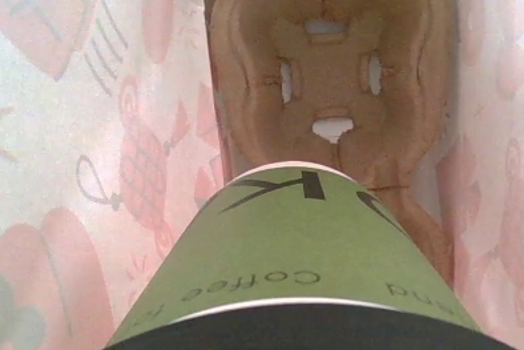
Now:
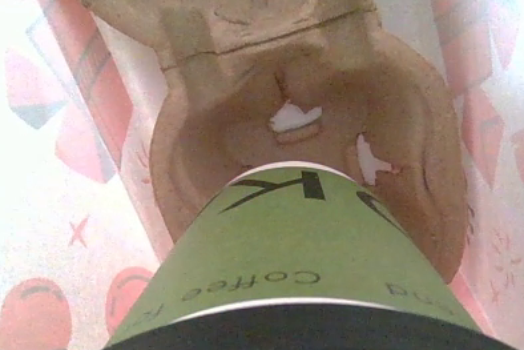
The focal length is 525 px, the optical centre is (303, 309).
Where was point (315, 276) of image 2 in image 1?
moved
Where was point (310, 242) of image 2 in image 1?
moved
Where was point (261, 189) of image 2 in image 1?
on the gripper
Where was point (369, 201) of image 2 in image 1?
on the gripper
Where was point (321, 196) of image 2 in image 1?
on the gripper
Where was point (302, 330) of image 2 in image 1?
on the gripper
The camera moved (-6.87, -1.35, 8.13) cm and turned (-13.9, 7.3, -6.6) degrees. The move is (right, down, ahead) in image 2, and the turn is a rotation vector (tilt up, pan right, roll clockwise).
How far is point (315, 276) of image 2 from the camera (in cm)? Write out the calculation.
Match in image 1: it moved, so can't triangulate
Depth by eye ≈ 6.8 cm
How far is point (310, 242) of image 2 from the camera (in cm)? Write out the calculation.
Match in image 1: it moved, so can't triangulate
Depth by eye ≈ 7.9 cm
